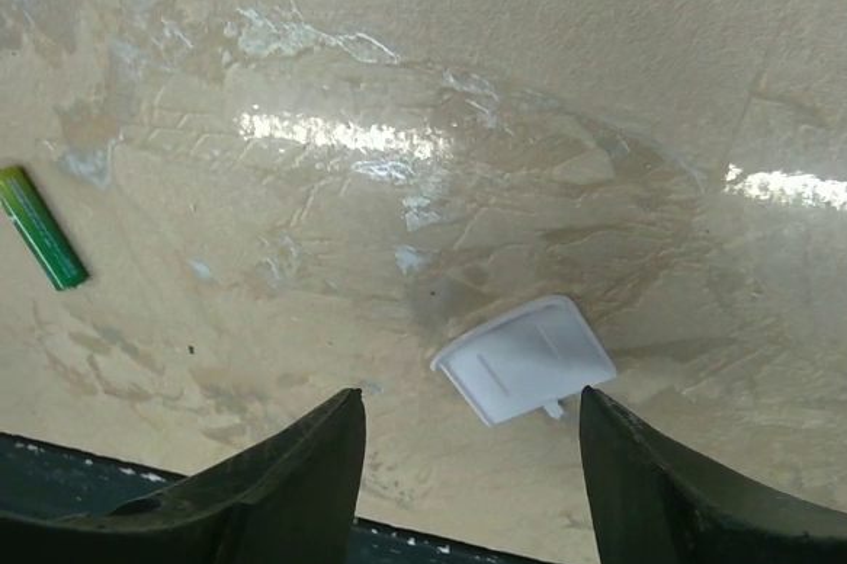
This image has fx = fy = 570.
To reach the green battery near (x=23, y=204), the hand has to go left.
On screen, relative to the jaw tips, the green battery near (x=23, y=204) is higher.
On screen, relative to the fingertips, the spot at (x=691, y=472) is lower.
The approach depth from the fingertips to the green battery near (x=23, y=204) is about 7.5 cm.
